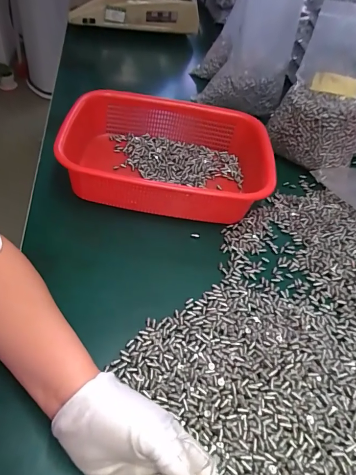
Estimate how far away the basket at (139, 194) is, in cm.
50.3
